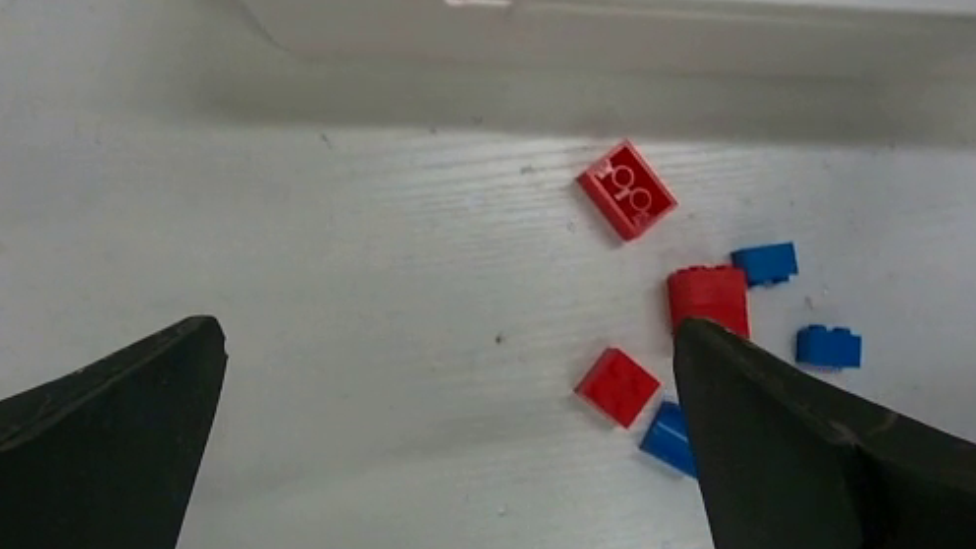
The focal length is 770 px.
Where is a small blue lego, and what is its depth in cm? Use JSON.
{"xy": [823, 347], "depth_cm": 22.0}
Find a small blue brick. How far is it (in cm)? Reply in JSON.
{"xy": [666, 441], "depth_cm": 21.1}
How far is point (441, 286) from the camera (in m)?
0.213
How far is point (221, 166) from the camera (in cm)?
20.9
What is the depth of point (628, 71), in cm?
22.8
